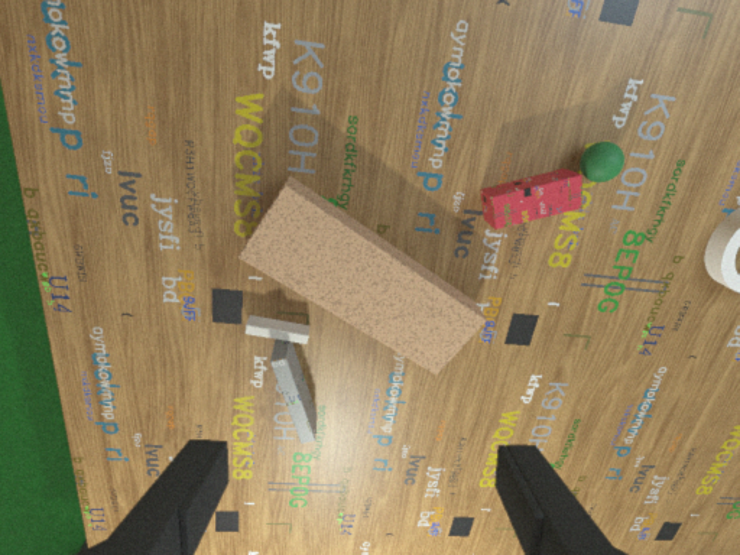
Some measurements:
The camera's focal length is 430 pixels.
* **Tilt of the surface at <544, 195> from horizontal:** 0°
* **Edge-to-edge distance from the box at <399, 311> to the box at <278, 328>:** 0.048 m
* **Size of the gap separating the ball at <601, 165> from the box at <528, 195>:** 0.009 m
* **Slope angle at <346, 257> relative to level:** 0°
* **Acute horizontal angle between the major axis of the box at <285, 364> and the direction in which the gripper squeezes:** 77°
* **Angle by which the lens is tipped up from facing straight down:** 24°
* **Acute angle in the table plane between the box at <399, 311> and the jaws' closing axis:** 35°
